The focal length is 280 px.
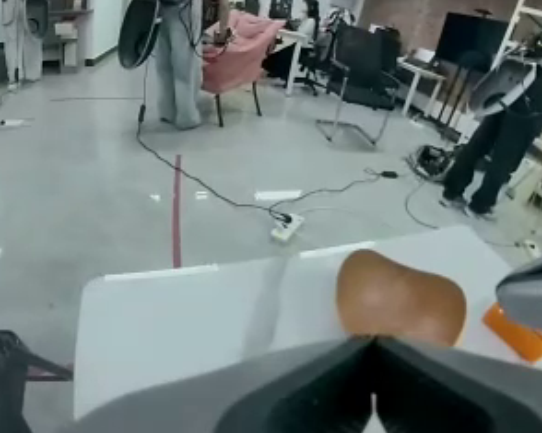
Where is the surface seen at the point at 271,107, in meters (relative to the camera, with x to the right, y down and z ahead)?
(-0.029, -1.085, 2.734)

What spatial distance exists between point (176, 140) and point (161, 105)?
354mm

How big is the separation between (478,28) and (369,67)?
1.958 metres

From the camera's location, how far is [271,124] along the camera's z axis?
238.2 cm

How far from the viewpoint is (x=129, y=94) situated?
8.240ft

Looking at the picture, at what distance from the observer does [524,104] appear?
106.0cm

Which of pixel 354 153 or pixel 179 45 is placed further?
pixel 354 153

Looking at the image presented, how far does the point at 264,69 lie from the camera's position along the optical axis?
11.934 ft

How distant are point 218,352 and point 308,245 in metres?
0.871

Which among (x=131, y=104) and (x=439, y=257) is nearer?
(x=439, y=257)

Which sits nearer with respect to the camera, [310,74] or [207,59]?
[207,59]

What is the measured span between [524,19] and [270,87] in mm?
3326

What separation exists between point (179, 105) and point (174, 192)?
801mm

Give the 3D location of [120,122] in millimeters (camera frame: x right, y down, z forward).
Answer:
(-1143, -663, 2036)

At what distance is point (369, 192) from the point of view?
1683 millimetres

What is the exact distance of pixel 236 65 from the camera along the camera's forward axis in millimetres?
2013

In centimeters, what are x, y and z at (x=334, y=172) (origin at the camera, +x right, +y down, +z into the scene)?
(41.9, -30.1, 183.6)

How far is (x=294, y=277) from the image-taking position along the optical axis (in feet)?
1.798

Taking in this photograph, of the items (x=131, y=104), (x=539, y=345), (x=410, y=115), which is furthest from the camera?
(x=410, y=115)

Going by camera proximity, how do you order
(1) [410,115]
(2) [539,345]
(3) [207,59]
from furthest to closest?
(1) [410,115] → (3) [207,59] → (2) [539,345]

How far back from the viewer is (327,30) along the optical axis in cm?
323.5

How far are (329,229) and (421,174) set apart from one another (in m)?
1.170

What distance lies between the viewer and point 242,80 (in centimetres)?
216.6
